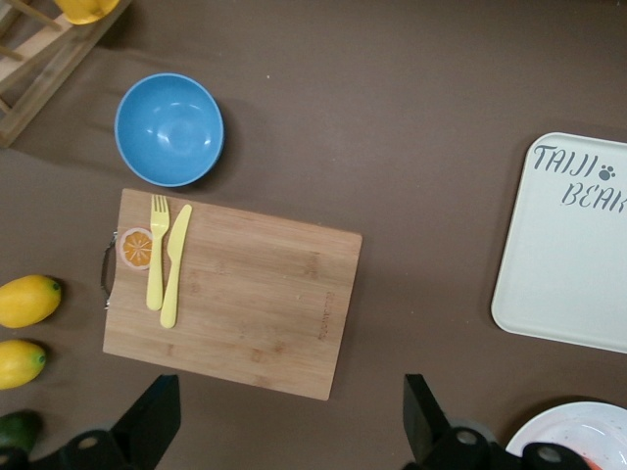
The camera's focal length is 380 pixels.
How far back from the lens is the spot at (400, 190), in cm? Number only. 50.6
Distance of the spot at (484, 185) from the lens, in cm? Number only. 49.9
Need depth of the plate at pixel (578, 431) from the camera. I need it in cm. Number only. 52.2
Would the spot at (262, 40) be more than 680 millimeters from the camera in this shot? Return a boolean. False
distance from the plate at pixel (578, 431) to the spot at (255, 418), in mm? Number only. 454
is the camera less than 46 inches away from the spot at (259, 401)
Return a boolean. True
